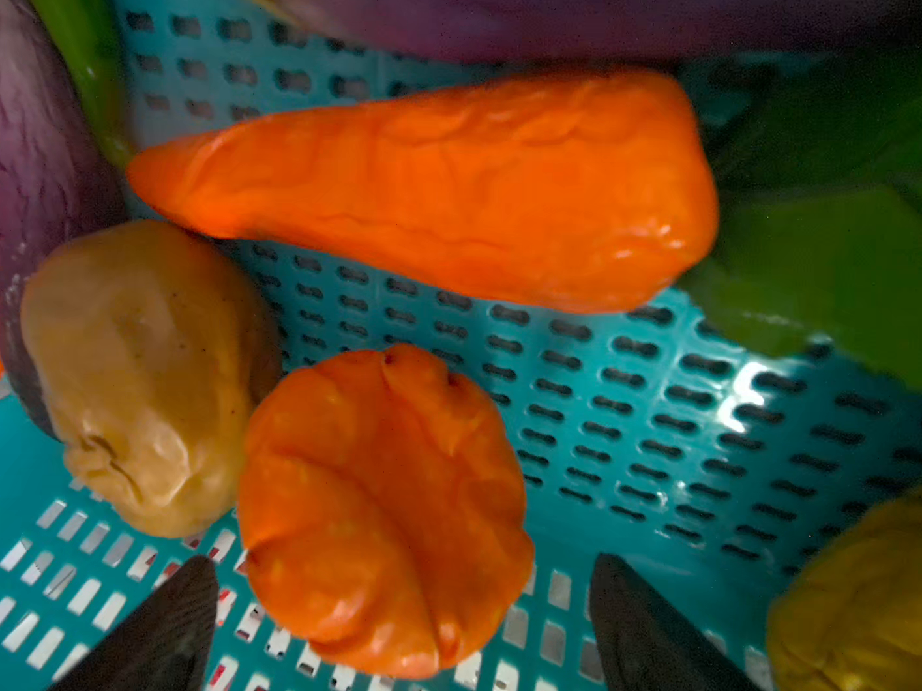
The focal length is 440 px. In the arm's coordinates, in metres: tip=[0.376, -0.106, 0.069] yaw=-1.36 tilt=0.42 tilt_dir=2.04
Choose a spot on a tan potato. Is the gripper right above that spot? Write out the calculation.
Tan potato: pixel (150, 373)
Going straight down, the gripper lands at: (397, 581)
Offset right in the image ≈ -0.065 m
Offset up in the image ≈ 0.029 m
Image right, in the arm's axes = (cos(yaw), sin(yaw)) = (cos(-1.36), sin(-1.36)) = (0.209, -0.978)
Image up, in the arm's axes = (-sin(yaw), cos(yaw)) = (0.978, 0.209)
Move = offset right × image right + offset up × image up = -0.065 × (0.209, -0.978) + 0.029 × (0.978, 0.209) = (0.015, 0.070) m
Goal = tip + move = (0.376, -0.106) + (0.015, 0.070) = (0.391, -0.036) m
Length of the move = √(0.015² + 0.070²) = 0.072 m
Lined up (within 0.02 m)? 0.072 ≥ 0.02, so no
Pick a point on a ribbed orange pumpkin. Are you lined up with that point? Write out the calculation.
Ribbed orange pumpkin: pixel (379, 508)
Going straight down, the gripper lands at: (397, 581)
Offset right in the image ≈ -0.005 m
Offset up in the image ≈ 0.015 m
Image right, in the arm's axes = (cos(yaw), sin(yaw)) = (cos(-1.36), sin(-1.36)) = (0.209, -0.978)
Image up, in the arm's axes = (-sin(yaw), cos(yaw)) = (0.978, 0.209)
Move = offset right × image right + offset up × image up = -0.005 × (0.209, -0.978) + 0.015 × (0.978, 0.209) = (0.014, 0.008) m
Goal = tip + move = (0.376, -0.106) + (0.014, 0.008) = (0.390, -0.098) m
Length of the move = √(0.014² + 0.008²) = 0.016 m
Lined up (within 0.02 m)? 0.016 < 0.02, so yes
